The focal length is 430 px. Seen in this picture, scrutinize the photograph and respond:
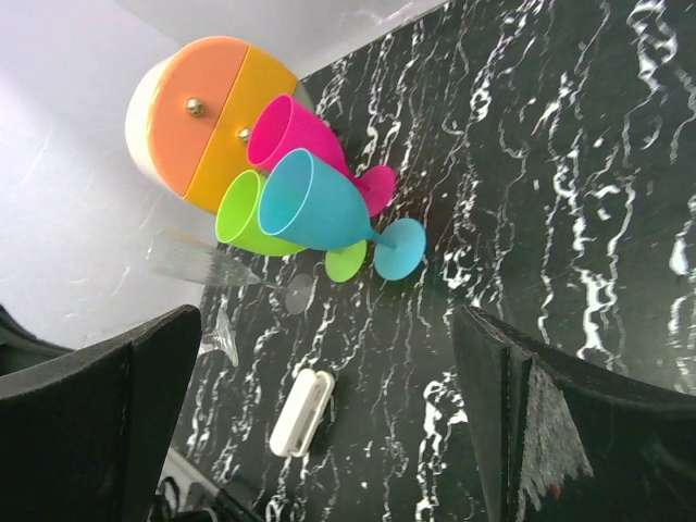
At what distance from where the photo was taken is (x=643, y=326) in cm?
30.0

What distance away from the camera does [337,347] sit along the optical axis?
0.519 meters

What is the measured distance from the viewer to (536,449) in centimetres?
8.7

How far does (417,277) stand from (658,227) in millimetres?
220

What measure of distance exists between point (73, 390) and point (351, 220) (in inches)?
13.18

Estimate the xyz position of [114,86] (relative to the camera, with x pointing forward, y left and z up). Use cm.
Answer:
(75.9, 42.0, 32.0)

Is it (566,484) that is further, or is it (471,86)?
(471,86)

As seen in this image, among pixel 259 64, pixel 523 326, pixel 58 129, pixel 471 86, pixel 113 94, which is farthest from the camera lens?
pixel 113 94

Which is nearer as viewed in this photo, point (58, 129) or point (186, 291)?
point (58, 129)

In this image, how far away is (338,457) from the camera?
46.6 cm

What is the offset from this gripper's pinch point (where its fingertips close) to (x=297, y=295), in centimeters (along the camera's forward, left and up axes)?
(46.0, 6.5, -2.6)

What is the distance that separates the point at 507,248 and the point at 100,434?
37.1cm

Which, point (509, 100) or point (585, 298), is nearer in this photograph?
point (585, 298)

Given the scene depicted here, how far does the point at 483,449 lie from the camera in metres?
0.118

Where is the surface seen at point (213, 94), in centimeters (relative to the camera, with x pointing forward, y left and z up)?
(54.0, 17.2, 21.7)

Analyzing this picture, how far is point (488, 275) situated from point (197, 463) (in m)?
0.549

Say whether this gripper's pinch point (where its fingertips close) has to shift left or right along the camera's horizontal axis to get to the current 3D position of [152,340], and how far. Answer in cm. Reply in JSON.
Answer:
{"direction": "left", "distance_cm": 4.2}

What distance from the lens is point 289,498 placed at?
50.1 centimetres

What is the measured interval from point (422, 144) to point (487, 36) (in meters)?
0.142

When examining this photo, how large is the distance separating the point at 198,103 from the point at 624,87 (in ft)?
1.487

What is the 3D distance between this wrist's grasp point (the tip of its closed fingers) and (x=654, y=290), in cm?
27.3

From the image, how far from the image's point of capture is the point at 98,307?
2.448ft

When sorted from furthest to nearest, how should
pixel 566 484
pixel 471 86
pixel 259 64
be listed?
pixel 259 64 → pixel 471 86 → pixel 566 484

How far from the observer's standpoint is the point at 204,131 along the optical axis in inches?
21.50

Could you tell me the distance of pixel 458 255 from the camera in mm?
434

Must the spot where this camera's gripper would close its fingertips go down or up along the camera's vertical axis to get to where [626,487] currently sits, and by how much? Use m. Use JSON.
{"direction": "down", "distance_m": 0.017}

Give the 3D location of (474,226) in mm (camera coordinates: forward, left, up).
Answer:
(429, -126, 38)
